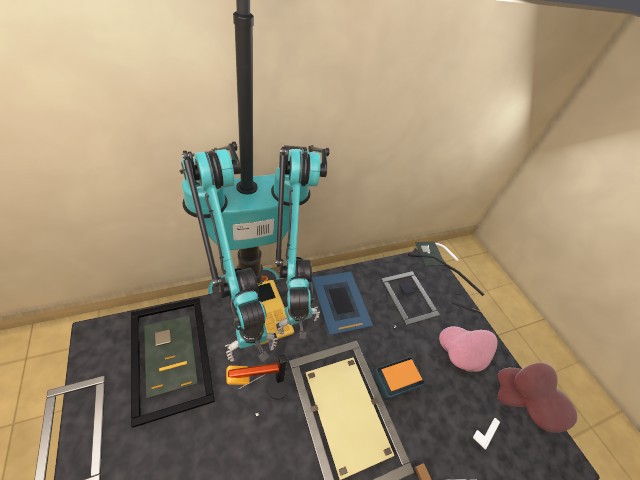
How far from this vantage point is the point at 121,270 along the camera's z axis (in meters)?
2.007

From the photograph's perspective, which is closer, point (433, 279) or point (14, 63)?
point (14, 63)

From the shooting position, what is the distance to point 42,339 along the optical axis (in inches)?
78.60

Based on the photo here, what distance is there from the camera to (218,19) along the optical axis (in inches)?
47.91

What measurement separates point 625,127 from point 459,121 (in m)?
0.979

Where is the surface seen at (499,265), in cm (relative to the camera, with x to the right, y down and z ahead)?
(164.2, 23.3, 299.5)

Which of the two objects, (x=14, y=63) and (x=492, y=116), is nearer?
(x=14, y=63)

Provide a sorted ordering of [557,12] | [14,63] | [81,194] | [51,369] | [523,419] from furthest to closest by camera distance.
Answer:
[51,369], [557,12], [81,194], [523,419], [14,63]

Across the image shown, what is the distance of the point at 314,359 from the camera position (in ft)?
4.572

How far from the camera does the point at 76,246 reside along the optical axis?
176.0 centimetres

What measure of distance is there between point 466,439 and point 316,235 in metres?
1.519

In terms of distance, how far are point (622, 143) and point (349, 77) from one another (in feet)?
5.822

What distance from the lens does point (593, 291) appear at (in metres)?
2.293

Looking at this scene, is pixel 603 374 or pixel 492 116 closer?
pixel 492 116

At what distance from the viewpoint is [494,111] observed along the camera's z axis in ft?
6.828

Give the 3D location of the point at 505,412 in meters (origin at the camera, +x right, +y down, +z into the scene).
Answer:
(0.780, 0.726, 1.377)

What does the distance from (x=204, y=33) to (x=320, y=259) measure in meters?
1.730

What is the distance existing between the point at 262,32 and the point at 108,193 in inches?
40.98

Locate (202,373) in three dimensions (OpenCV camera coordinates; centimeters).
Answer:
(-46.6, 53.0, 129.9)

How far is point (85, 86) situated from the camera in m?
1.232

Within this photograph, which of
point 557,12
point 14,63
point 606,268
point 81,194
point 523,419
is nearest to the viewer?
point 14,63

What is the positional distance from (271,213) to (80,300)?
157.3cm

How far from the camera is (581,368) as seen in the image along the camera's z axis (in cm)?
242.1
